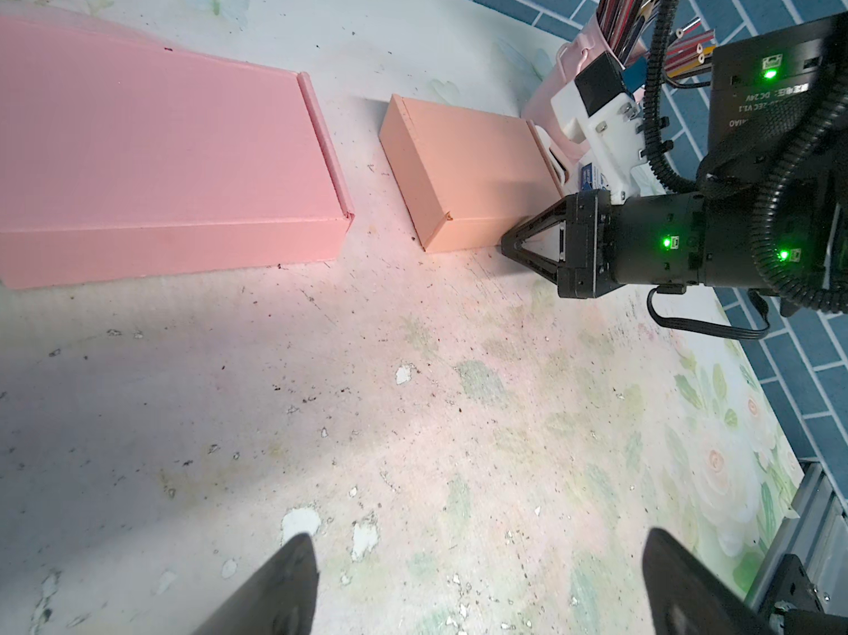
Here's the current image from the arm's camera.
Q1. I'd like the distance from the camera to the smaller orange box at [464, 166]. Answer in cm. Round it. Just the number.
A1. 30

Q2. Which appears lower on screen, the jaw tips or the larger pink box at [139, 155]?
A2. the jaw tips

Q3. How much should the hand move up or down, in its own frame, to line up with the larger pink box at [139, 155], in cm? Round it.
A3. up: 8

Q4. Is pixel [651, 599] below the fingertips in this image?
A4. yes

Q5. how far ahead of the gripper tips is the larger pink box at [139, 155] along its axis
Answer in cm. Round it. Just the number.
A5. 14

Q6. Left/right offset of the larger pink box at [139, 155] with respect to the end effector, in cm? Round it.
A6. left: 16

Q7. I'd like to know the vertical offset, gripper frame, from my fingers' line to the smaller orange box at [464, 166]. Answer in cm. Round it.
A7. up: 6

